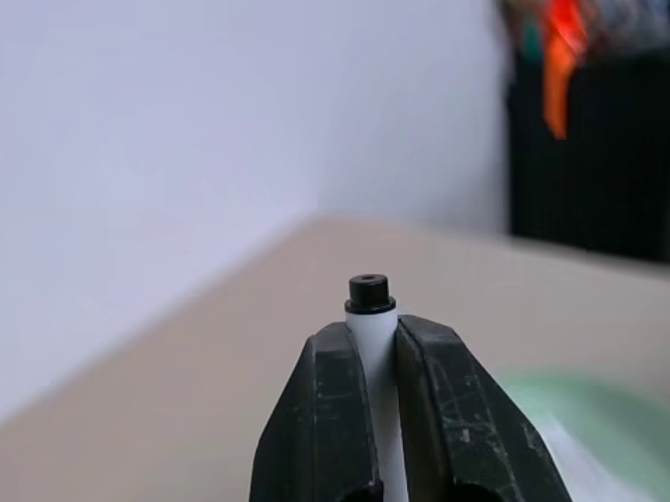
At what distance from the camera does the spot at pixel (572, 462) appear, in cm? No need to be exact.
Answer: 35 cm
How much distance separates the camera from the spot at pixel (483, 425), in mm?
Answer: 66 mm
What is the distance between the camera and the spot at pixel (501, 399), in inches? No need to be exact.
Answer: 3 in
